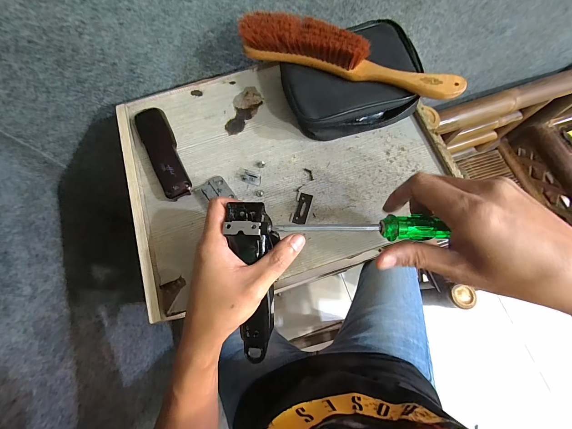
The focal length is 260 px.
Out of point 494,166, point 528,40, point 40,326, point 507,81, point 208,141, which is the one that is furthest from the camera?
point 494,166

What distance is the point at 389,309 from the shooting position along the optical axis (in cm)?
59.2

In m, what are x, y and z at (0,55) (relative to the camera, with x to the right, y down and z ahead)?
(-0.326, -0.182, 0.302)

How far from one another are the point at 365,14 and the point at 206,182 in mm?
345

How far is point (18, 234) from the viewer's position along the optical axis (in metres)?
0.42

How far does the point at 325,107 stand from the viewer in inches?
11.92

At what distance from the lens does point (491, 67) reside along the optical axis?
60.1 cm

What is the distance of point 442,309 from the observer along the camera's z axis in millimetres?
742

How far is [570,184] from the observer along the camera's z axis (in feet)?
2.62

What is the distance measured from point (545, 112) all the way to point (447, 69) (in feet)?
1.43

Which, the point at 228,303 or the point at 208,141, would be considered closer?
the point at 228,303

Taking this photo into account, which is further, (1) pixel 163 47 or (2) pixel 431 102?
(2) pixel 431 102

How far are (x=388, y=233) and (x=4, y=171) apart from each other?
1.925ft

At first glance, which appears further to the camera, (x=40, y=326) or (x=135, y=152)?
(x=40, y=326)

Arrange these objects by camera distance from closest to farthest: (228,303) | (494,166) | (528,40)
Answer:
(228,303) → (528,40) → (494,166)

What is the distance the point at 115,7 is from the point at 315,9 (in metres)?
0.25

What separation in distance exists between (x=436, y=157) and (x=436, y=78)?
9.1 centimetres

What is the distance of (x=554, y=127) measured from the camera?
86.5 cm

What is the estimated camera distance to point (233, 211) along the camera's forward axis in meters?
0.26

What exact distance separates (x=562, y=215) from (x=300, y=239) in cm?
105.9

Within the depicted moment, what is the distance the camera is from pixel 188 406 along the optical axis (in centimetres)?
25.7

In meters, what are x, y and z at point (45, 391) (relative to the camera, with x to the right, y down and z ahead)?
(-0.338, 0.248, 0.372)

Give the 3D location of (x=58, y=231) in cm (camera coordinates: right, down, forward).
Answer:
(-42.7, 3.3, 49.7)
